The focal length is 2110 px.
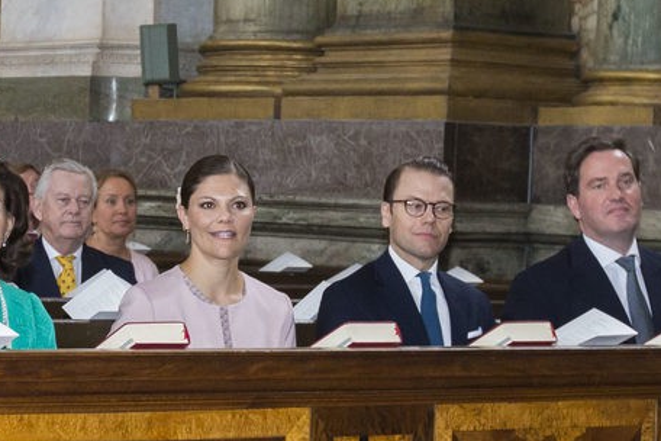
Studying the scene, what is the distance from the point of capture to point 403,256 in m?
6.16

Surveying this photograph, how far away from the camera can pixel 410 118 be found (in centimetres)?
999

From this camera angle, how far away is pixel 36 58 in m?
13.0

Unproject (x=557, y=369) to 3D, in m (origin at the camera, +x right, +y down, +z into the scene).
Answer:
(0.53, 0.35, 5.02)

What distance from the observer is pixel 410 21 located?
10.4m

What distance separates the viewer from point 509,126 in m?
10.0

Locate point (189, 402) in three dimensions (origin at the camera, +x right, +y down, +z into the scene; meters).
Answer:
(-0.30, 0.38, 4.45)

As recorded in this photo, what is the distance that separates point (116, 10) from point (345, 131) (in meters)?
3.07

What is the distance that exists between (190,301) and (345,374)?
1151 mm

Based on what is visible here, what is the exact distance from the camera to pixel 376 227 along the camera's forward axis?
9.94 m

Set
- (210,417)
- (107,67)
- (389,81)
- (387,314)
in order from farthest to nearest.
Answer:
1. (107,67)
2. (389,81)
3. (387,314)
4. (210,417)

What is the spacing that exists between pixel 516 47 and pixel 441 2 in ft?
1.68

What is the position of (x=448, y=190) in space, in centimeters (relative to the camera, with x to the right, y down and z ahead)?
(34, -9, 622)

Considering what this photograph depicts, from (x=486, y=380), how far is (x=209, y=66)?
6961mm

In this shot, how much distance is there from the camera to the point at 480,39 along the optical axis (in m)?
10.3

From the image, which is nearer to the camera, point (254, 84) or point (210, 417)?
point (210, 417)

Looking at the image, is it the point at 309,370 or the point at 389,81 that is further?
the point at 389,81

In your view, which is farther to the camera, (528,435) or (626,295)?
(626,295)

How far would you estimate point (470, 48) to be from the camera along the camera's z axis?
10.2 metres

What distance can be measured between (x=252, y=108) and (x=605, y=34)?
1.82 m

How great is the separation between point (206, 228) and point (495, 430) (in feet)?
3.97

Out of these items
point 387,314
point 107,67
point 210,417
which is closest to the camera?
point 210,417

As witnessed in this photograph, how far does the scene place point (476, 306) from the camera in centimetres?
624
